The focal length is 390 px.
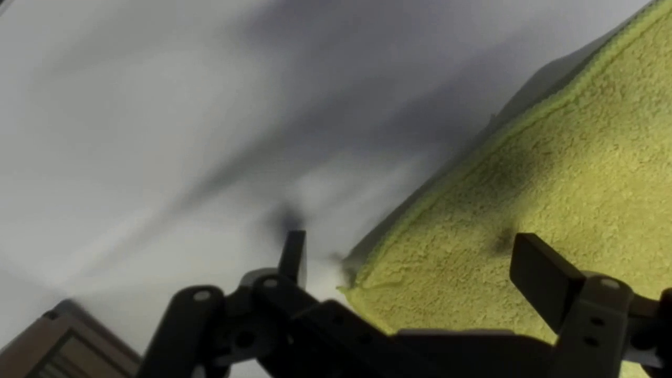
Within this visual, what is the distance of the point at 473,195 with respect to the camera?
16.4 cm

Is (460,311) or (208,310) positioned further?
(460,311)

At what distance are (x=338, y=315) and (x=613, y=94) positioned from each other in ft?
0.44

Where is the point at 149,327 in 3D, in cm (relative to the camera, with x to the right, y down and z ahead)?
(-9.4, 6.8, 19.2)

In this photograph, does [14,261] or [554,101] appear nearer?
[554,101]

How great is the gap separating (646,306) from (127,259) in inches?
7.76

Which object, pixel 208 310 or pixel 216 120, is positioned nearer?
pixel 208 310

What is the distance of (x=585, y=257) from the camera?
17.6 centimetres

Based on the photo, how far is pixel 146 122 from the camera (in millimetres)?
151

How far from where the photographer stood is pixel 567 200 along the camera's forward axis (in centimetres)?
16.6

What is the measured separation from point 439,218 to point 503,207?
2.8 centimetres

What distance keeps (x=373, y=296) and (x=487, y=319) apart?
5.8 centimetres

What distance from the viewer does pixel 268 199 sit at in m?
0.17

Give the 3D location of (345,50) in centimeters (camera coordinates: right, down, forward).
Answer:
(0.3, -5.2, 14.1)

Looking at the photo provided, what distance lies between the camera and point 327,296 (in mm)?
186

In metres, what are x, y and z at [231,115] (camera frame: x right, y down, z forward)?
(-0.042, -0.030, 0.151)

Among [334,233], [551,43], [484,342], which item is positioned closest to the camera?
[484,342]

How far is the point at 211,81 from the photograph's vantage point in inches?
5.72

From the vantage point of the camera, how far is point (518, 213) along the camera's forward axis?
167mm

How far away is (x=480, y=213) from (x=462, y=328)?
6.2cm

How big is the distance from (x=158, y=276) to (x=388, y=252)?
0.352ft

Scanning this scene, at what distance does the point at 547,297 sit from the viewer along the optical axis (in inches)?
5.25

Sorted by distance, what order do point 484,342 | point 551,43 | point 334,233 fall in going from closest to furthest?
point 484,342 < point 551,43 < point 334,233
